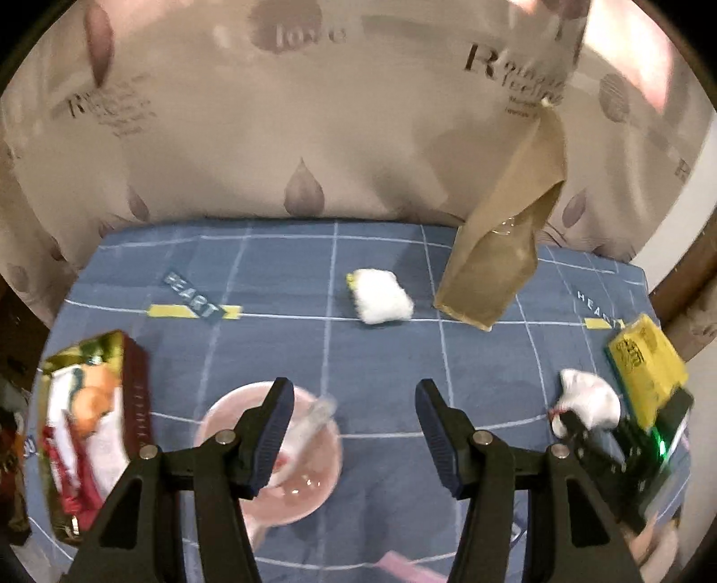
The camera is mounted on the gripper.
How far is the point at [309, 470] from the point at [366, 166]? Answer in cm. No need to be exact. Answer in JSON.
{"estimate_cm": 33}
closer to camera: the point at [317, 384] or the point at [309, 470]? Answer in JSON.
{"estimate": "point at [309, 470]"}
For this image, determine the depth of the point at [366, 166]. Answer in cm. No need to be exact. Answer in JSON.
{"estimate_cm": 32}
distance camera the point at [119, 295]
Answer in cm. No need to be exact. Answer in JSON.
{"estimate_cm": 29}
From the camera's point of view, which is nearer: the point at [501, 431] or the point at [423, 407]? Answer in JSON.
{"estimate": "point at [423, 407]"}
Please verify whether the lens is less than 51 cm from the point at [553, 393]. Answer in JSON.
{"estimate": true}
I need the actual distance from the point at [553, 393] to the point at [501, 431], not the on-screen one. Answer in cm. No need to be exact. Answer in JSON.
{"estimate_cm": 9}
